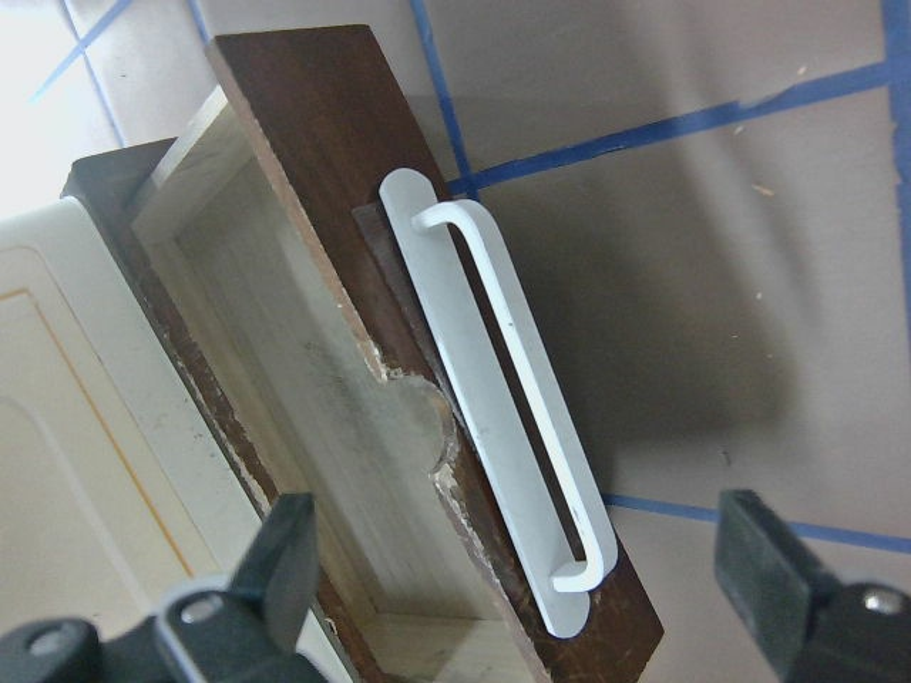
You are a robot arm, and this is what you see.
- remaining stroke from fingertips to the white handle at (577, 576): 9.4 cm
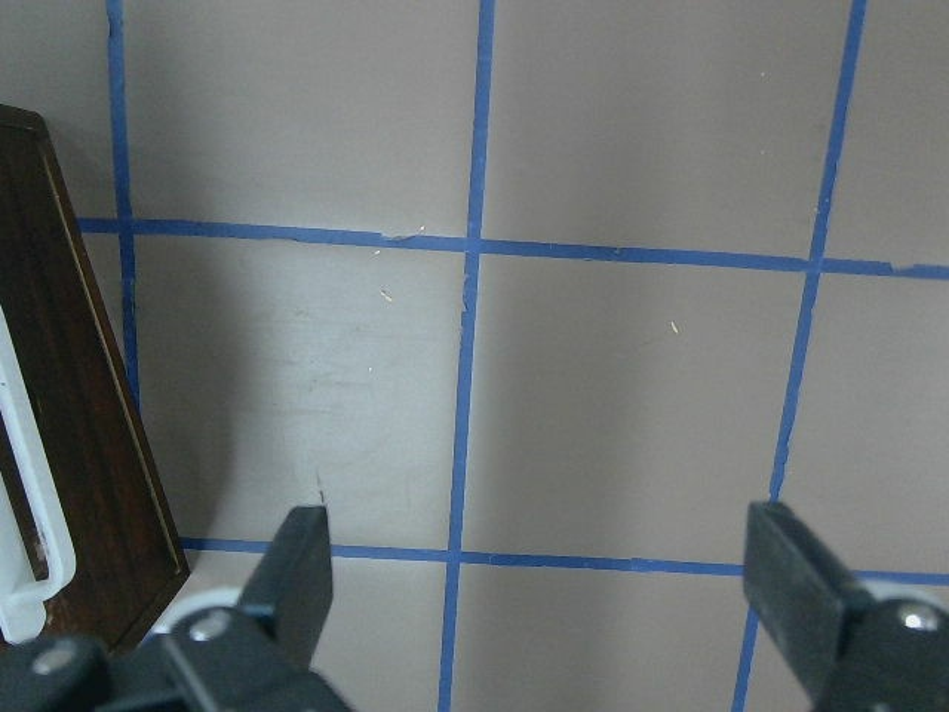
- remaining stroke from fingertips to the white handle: 15.8 cm
